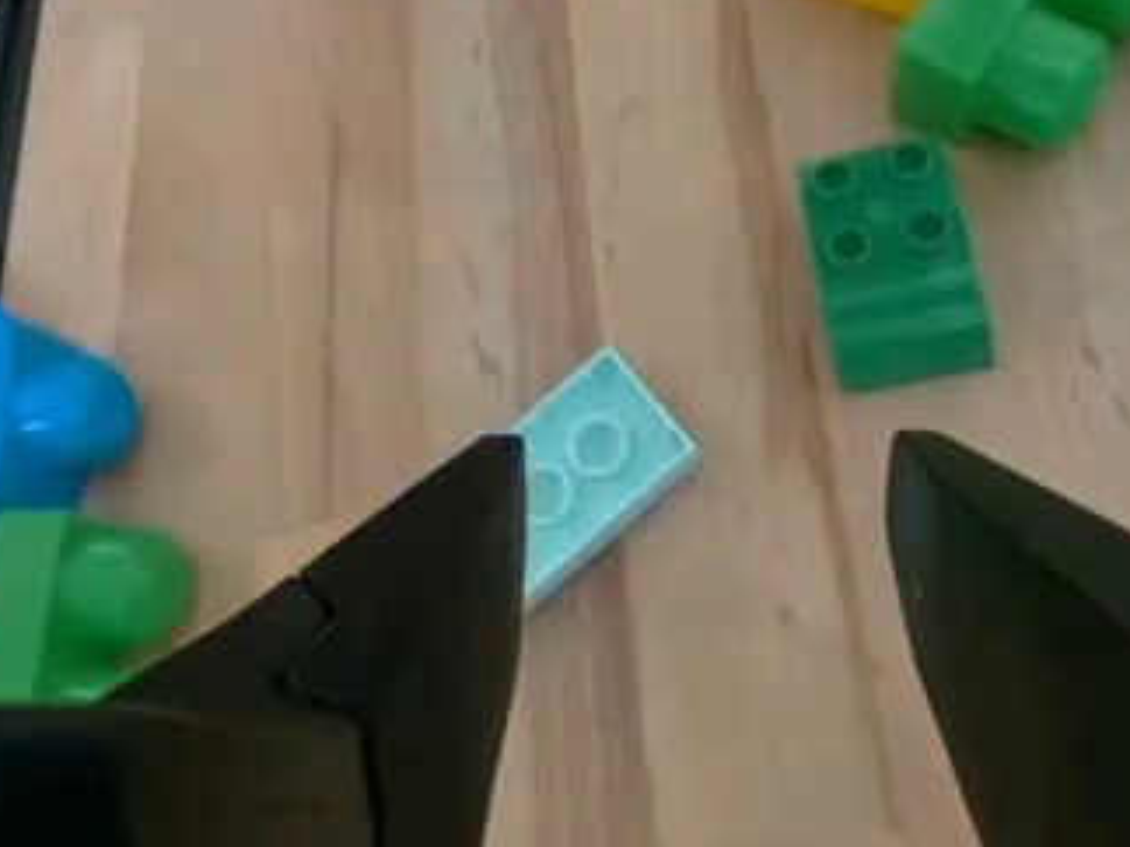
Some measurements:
For my lab report, what is the width of the green brick @ (890, 243), in inches? Format: JSON
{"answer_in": 1.2}

The green brick @ (890, 243) length, in inches? Format: JSON
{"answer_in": 1.9}

